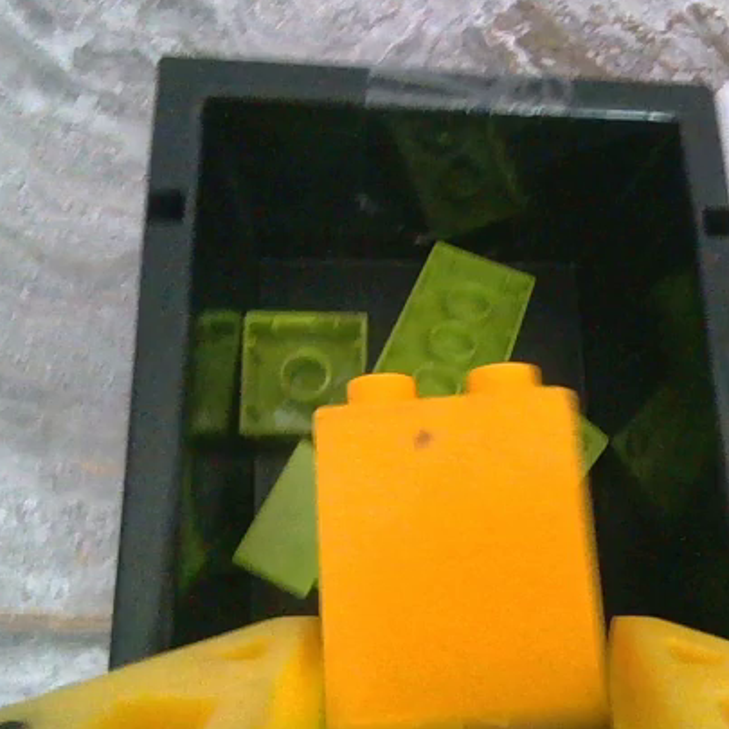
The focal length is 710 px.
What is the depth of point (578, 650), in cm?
8.5
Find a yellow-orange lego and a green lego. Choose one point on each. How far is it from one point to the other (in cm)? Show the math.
Yellow-orange lego: pixel (461, 623), depth: about 8.6 cm
Green lego: pixel (218, 326), depth: about 15.5 cm
Difference in the image plane: about 6.8 cm
Depth difference = 15.5 - 8.6 = 6.9 cm
Distance = sqrt(difference in the image plane^2 + depth difference^2) = sqrt(6.8^2 + 6.9^2) = 9.7 cm
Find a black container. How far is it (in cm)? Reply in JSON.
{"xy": [306, 184], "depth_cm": 17.2}
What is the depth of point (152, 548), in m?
0.119
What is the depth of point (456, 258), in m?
0.201
